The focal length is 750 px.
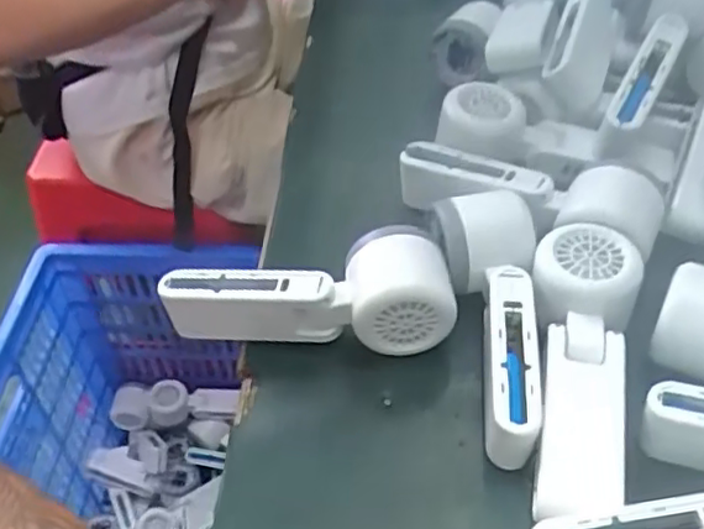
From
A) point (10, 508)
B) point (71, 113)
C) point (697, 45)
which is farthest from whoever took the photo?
point (71, 113)

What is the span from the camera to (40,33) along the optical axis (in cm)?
97.0

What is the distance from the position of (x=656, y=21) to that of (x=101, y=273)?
2.475 ft

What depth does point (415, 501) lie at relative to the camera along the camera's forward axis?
0.372m

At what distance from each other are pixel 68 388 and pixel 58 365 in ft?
0.152

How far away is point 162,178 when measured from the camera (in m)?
0.895

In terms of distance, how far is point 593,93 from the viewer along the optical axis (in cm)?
55.2

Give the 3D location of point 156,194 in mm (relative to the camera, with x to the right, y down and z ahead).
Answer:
(-238, -85, 912)

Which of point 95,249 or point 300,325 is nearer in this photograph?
point 300,325

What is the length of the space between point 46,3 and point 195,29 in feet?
0.845

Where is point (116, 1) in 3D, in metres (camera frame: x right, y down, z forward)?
(-0.264, -0.294, 0.839)

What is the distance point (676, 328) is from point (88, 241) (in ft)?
2.715

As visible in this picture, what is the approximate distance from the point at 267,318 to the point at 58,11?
0.689m

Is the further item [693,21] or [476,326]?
[693,21]

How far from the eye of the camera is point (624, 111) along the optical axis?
47.1 cm

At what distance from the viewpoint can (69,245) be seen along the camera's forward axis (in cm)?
100.5

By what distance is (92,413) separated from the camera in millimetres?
1147

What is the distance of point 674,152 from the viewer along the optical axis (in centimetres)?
50.6

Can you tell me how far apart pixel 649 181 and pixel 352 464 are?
26.5 centimetres

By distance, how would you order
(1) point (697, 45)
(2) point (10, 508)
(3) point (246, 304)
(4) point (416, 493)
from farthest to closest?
(1) point (697, 45) → (3) point (246, 304) → (4) point (416, 493) → (2) point (10, 508)

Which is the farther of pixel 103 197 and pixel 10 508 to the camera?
pixel 103 197

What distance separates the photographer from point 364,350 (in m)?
0.425

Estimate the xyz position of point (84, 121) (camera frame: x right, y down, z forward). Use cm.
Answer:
(-32.3, -17.3, 90.5)
